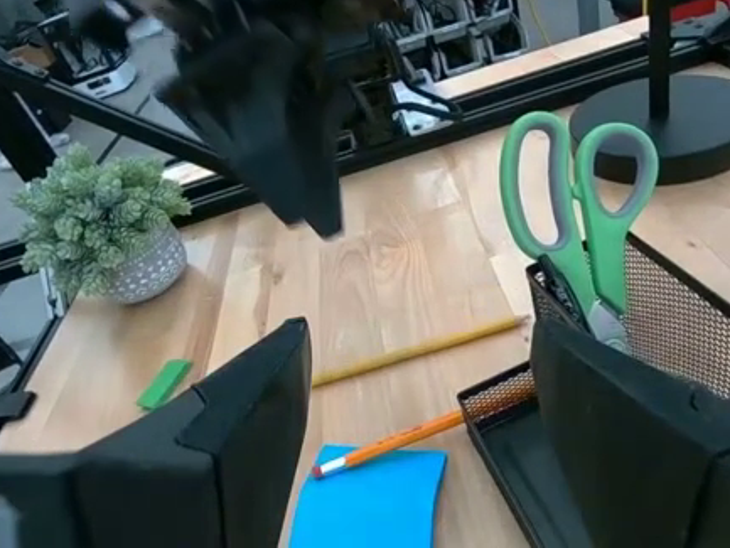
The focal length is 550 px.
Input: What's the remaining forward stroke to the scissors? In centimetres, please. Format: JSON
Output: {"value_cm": 13.7}
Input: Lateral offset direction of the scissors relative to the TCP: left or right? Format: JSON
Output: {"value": "right"}
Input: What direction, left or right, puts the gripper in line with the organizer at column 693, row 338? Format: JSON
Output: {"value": "right"}
